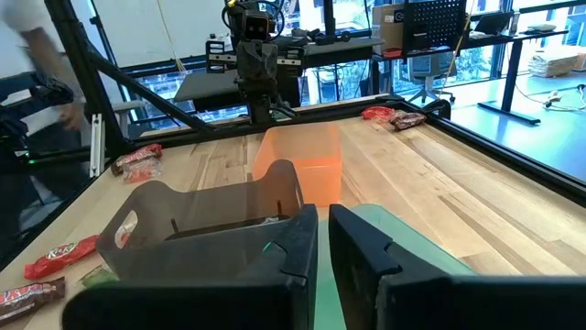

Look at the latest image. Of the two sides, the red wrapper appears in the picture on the left.
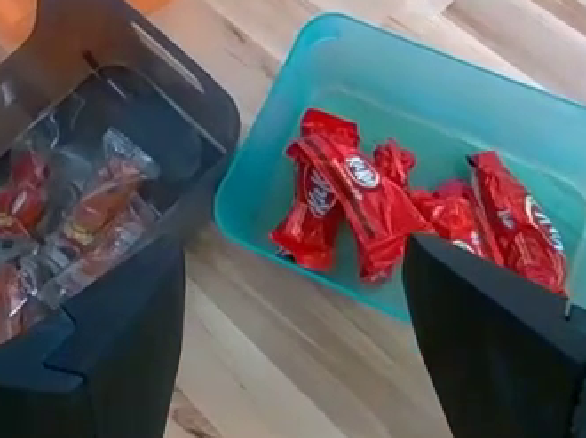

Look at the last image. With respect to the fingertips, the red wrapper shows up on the right side of the frame.
